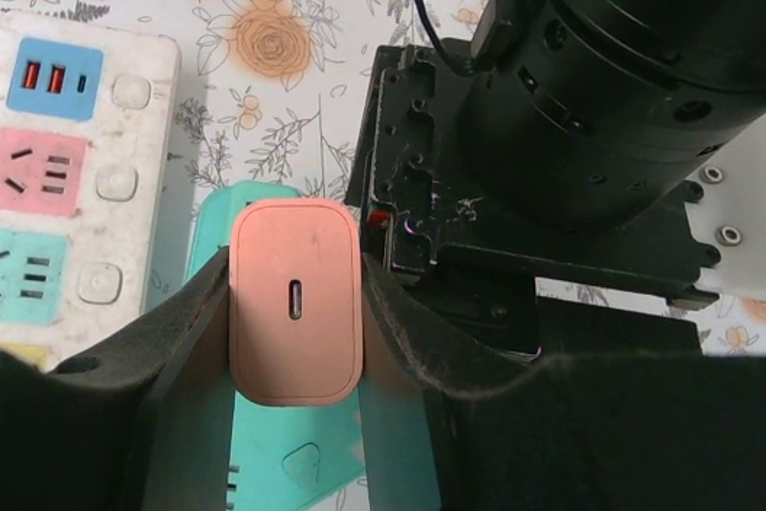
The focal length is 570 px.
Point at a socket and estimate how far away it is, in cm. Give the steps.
Location: (35, 170)
Edge pixels: (29, 212), (41, 132)
Span in pixels = sqrt((41 - 29)^2 + (212 - 132)^2) = 81 px
True span: about 3.4 cm
Distance from the camera = focal length * true span / span in pixels = 570 * 3.4 / 81 = 23.9 cm
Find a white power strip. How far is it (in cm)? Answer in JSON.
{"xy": [42, 269], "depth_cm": 21.9}
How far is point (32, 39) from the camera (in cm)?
24.3
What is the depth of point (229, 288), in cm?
12.1
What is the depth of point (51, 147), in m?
0.23
